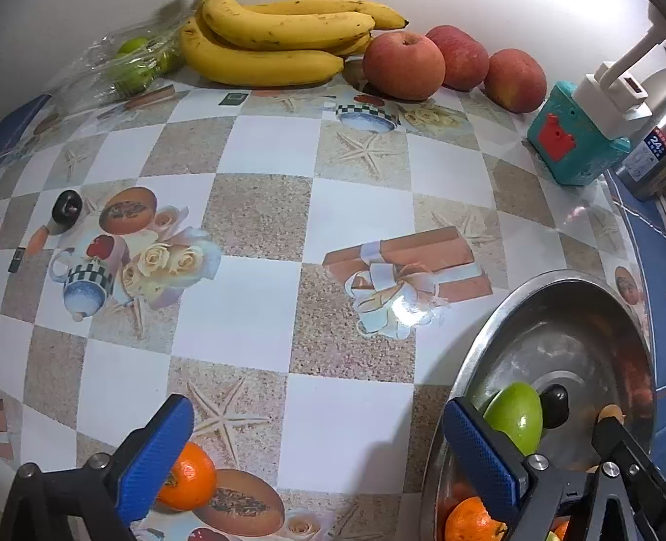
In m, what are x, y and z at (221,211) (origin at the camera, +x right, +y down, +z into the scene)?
(-0.070, -0.039, 0.181)

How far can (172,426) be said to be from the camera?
0.080 metres

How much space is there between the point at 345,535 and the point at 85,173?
13.15 inches

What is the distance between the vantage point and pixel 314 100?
0.756 ft

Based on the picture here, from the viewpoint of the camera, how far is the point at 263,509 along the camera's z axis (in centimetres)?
11.7

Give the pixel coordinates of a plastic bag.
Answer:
(133, 61)

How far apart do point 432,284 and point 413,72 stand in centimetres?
17.9

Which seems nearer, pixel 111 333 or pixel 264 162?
pixel 111 333

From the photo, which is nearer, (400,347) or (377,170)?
(400,347)

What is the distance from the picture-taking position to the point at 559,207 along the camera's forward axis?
216 mm

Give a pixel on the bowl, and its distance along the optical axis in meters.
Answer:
(482, 335), 0.130 meters

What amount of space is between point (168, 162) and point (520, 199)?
0.277 meters

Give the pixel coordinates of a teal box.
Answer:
[576,140]

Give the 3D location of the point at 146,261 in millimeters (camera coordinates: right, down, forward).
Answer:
(-117, -9, 164)

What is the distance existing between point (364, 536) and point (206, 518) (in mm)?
88

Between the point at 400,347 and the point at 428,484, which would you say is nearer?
the point at 428,484

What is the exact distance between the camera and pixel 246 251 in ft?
0.565

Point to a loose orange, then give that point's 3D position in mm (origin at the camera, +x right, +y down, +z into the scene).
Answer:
(185, 476), at (-64, 88, 97)

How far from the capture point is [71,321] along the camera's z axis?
145 millimetres

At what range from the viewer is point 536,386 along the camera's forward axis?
0.154 metres

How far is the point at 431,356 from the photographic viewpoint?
15.7 cm
